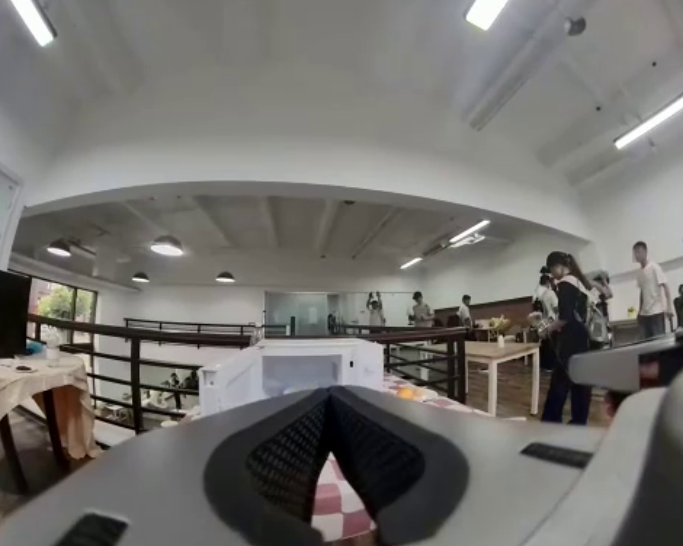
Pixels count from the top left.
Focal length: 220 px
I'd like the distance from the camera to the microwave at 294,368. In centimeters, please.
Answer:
87 cm
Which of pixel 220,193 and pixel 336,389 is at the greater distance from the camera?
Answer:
Pixel 220,193
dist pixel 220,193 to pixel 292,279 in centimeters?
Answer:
340 cm
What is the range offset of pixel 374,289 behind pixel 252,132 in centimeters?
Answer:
371 cm
